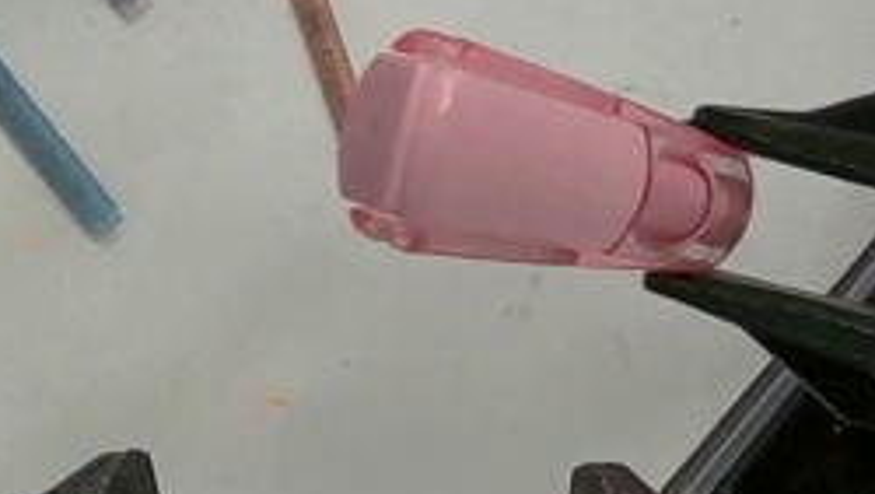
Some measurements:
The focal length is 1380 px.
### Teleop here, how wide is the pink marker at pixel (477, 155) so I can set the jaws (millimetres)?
About 24 millimetres across.

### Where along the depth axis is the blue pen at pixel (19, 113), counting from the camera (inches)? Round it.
About 18 inches from the camera.

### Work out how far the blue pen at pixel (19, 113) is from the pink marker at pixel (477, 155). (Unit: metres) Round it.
Roughly 0.32 metres.

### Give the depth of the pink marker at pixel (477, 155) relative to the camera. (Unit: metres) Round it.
0.17 metres.

